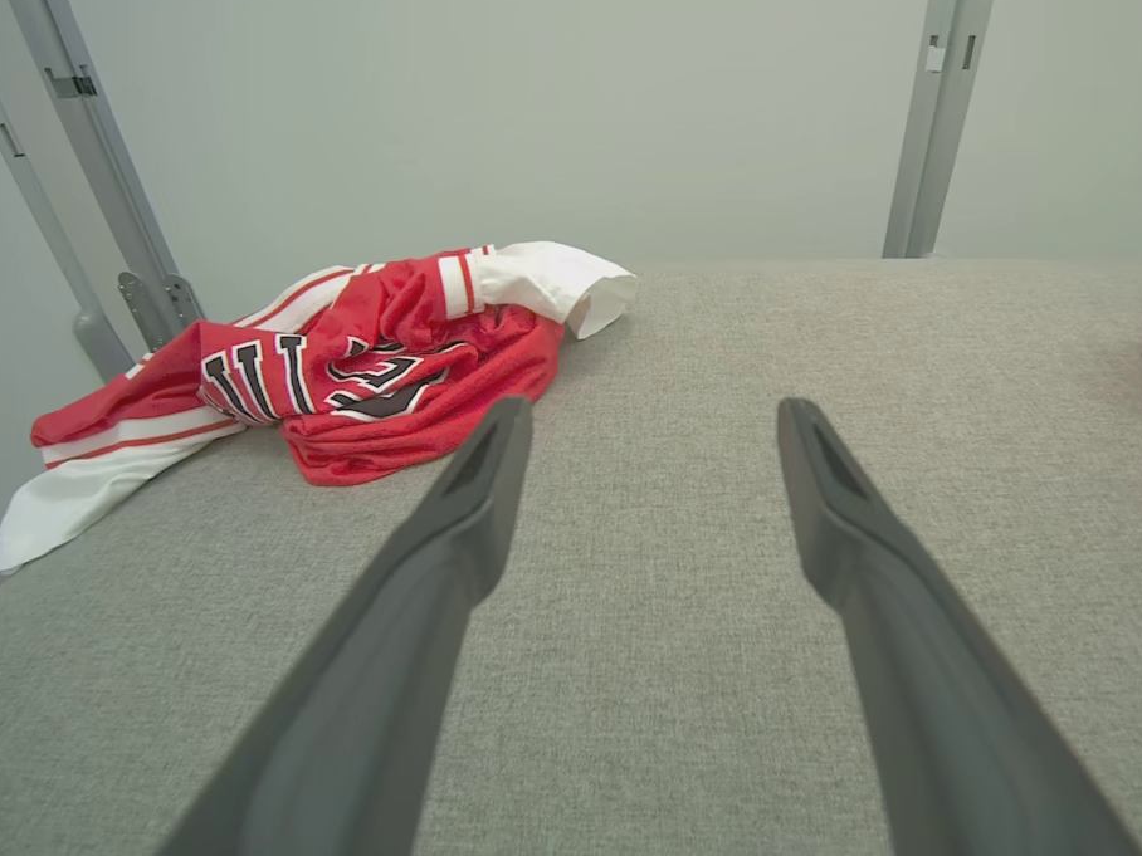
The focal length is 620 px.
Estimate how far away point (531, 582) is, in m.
0.223
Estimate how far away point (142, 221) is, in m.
0.707
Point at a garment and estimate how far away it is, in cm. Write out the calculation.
Pixel: (375, 361)
Edges: (39, 452), (623, 306)
Size in the image = √((623 − 39)² + (452 − 306)²) = 602 px
Actual size ≈ 30.3 cm
Depth = focal length × actual size ÷ size in the image = 620 × 30.3 ÷ 602 = 31.2 cm
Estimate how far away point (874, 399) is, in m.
0.299
